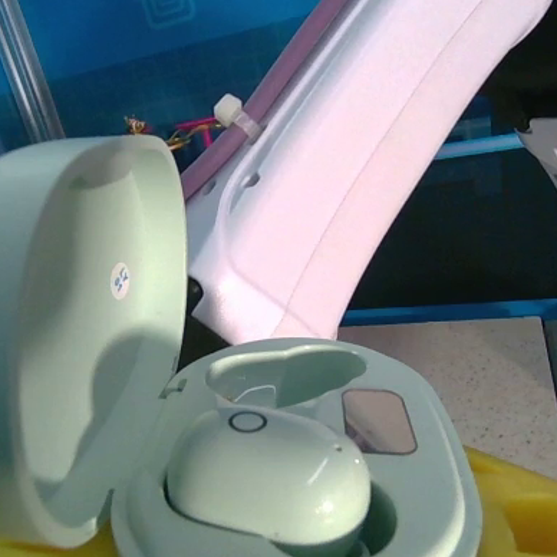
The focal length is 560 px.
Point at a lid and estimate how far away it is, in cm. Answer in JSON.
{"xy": [52, 305], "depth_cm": 6.4}
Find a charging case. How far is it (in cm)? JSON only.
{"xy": [55, 406], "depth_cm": 6.3}
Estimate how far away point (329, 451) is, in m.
0.06
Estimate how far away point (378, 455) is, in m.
0.07
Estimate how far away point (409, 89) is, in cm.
17.7
